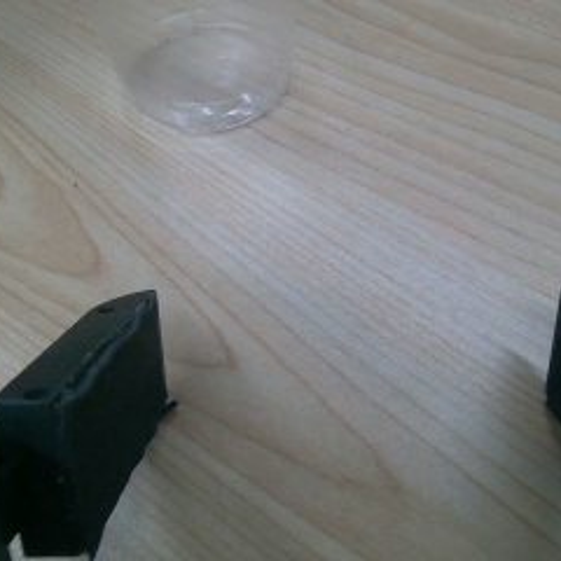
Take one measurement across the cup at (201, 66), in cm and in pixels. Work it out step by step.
Actual size ≈ 4.9 cm
Opposite edges: (118, 66), (288, 66)
Size in the image = 288 - 118 = 170 px
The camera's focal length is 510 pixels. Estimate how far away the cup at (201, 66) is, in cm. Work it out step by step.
Distance = focal length × actual size / size in the image = 510 × 4.9 / 170 = 14.7 cm
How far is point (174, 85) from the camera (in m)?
0.144
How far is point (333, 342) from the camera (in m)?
0.108
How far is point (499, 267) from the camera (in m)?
0.117
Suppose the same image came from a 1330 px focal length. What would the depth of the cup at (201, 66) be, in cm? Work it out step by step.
Distance = focal length × actual size / size in the image = 1330 × 4.9 / 170 = 38.3 cm
